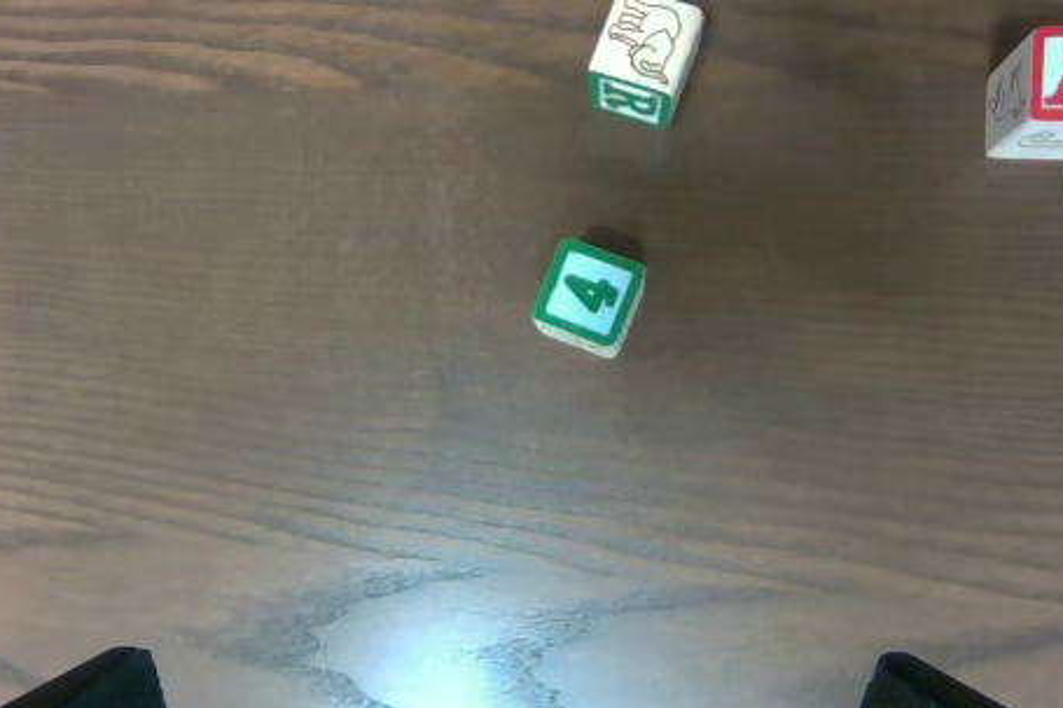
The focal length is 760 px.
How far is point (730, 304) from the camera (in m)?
0.27
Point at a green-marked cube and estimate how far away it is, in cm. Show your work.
Position in the image: (594, 283)
Edges: (571, 345), (606, 251)
Size in the image = sqrt((606 - 571)^2 + (345 - 251)^2) = 100 px
Physical size ≈ 3.3 cm
Distance from the camera = focal length * physical size / size in the image = 760 * 3.3 / 100 = 25.1 cm
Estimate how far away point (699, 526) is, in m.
0.27
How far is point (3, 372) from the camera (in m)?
0.31
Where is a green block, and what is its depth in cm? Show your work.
Position in the image: (620, 96)
Edges: (593, 89), (671, 112)
Size in the image = sqrt((671 - 593)^2 + (112 - 89)^2) = 81 px
Physical size ≈ 2.9 cm
Distance from the camera = focal length * physical size / size in the image = 760 * 2.9 / 81 = 27.2 cm
